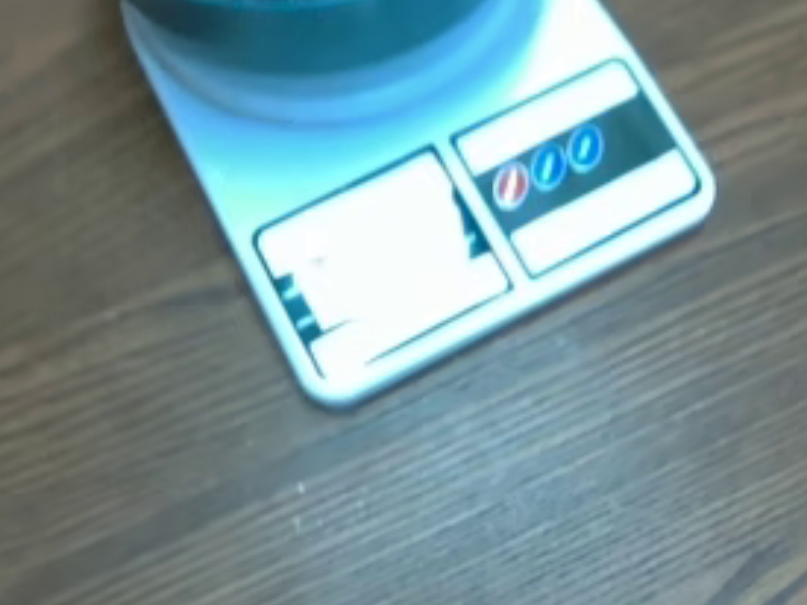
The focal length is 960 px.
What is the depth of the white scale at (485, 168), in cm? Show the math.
Physical size: about 15.2 cm
Edge pixels: (218, 215), (612, 18)
Apparent size = sqrt((612 - 218)^2 + (215 - 18)^2) = 441 px
Depth = focal length * physical size / apparent size = 960 * 15.2 / 441 = 33.1 cm
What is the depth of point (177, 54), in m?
0.31
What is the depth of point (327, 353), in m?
0.30
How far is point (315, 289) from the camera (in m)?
0.30
